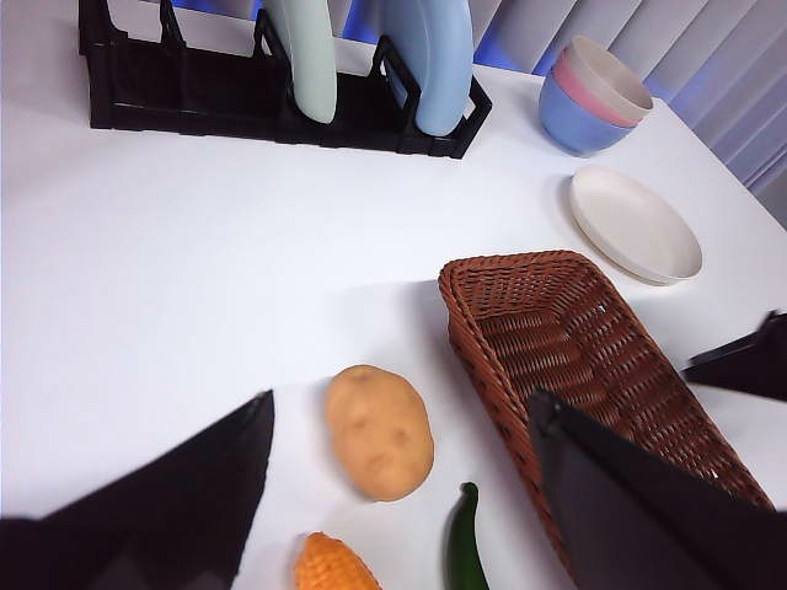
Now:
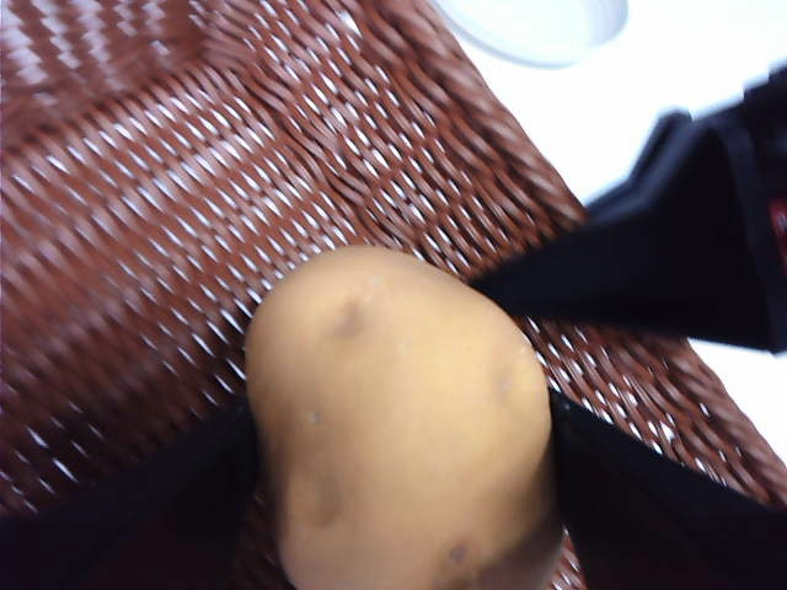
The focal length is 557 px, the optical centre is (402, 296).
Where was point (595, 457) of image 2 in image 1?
on the gripper
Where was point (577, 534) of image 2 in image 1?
on the gripper
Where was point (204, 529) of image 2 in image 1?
on the gripper
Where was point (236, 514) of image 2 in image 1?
on the gripper
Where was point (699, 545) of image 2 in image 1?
on the gripper
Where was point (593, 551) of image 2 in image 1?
on the gripper
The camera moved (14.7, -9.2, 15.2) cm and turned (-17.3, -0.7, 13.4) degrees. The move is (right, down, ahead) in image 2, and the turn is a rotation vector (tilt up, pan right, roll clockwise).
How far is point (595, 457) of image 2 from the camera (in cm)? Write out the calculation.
Match in image 1: it moves with the camera, so can't triangulate
Depth ≈ 10.1 cm
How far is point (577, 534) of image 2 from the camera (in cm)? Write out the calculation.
Match in image 1: it moves with the camera, so can't triangulate
Depth ≈ 11.1 cm
